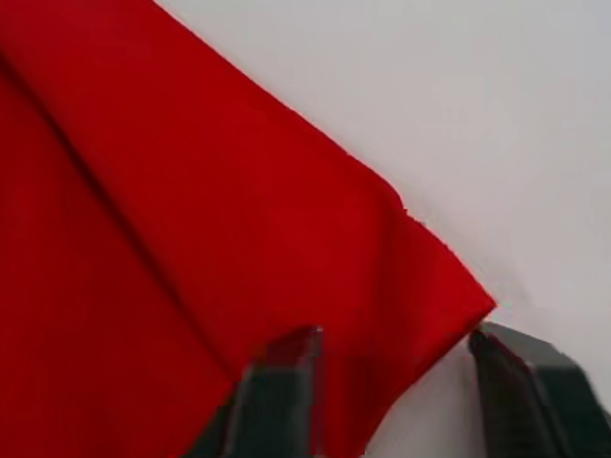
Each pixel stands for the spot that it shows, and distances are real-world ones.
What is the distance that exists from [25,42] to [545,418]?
142 mm

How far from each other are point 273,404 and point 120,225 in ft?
0.234

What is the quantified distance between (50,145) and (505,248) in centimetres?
10.3

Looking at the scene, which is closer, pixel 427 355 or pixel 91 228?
pixel 427 355

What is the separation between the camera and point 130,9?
15.7 cm

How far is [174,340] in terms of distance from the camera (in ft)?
0.367

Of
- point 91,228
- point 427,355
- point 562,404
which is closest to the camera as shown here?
point 562,404

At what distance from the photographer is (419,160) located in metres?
0.122

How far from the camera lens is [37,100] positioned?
0.150 meters

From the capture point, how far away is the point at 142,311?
0.117 m

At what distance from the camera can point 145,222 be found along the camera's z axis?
12.3 cm

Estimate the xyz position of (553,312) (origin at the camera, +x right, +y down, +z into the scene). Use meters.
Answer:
(0.043, 0.014, 0.099)

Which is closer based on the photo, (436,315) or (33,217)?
(436,315)

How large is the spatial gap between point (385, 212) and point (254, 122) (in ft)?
0.125

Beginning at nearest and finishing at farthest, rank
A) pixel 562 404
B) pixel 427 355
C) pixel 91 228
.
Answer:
pixel 562 404, pixel 427 355, pixel 91 228

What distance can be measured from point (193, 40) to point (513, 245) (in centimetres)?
9.3

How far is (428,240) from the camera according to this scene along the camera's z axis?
108 mm

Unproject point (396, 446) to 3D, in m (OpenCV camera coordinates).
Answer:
(0.015, 0.035, 0.094)

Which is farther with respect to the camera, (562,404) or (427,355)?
(427,355)

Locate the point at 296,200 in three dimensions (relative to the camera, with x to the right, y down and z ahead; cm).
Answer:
(-0.2, -0.5, 12.1)

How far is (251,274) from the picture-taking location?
0.369 ft

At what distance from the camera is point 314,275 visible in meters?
0.110
